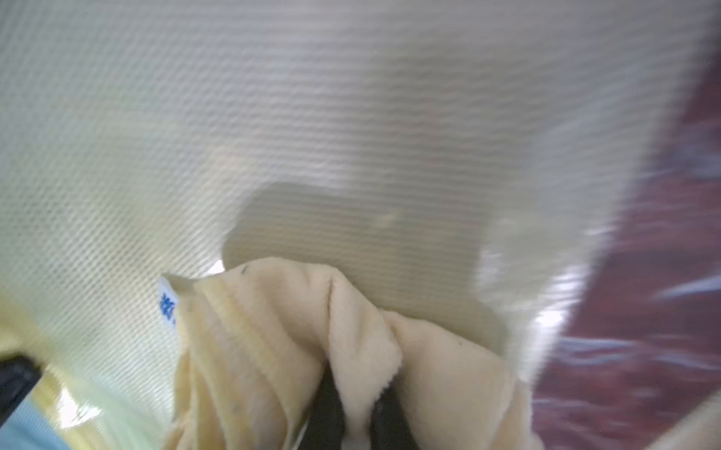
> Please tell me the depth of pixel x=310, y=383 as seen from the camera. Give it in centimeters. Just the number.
7.8
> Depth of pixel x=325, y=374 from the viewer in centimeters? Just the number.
7.6
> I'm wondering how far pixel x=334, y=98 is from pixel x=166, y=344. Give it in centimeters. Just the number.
13.4
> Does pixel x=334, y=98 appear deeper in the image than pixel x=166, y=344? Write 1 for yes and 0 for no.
0
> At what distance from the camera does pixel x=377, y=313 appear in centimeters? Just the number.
8.3
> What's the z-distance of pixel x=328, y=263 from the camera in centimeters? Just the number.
8.8
